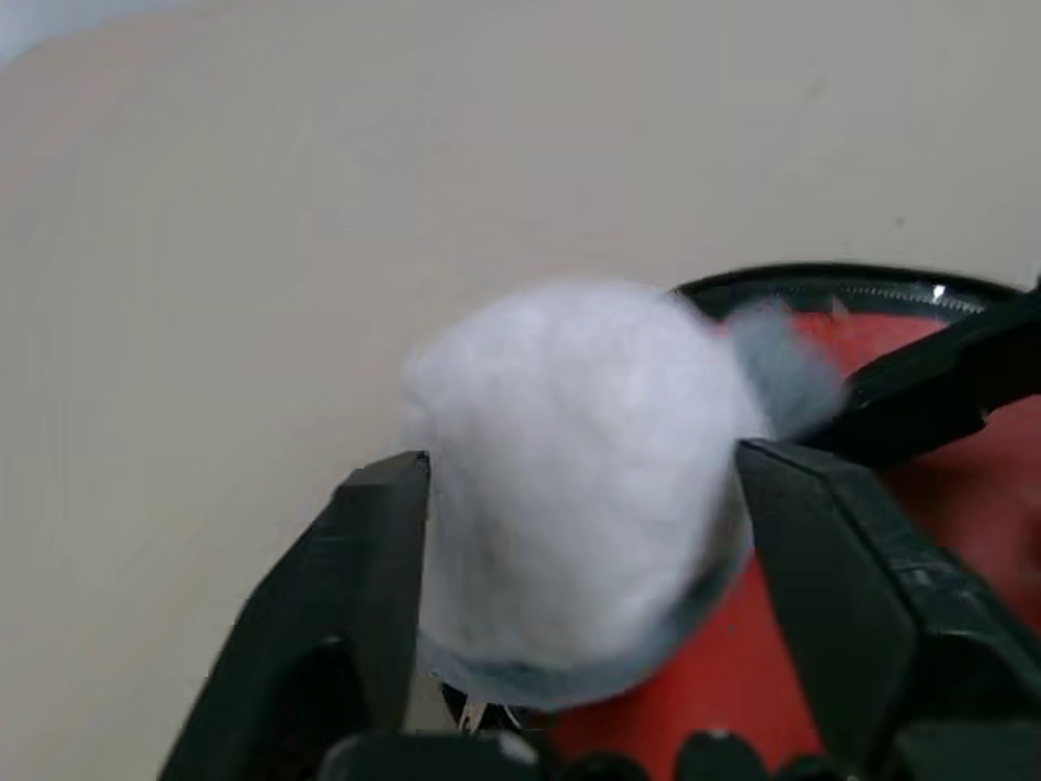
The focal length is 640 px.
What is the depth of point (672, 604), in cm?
10.1
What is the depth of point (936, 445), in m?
0.132
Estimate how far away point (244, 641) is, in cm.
6.3
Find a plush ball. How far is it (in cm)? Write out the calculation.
Pixel: (579, 414)
Endpoints: (579, 281), (607, 695)
Size in pixels = √((607 − 579)² + (695 − 281)²) = 415 px
True size ≈ 7.1 cm
Distance from the camera = focal length × true size ÷ size in pixels = 640 × 7.1 ÷ 415 = 10.9 cm
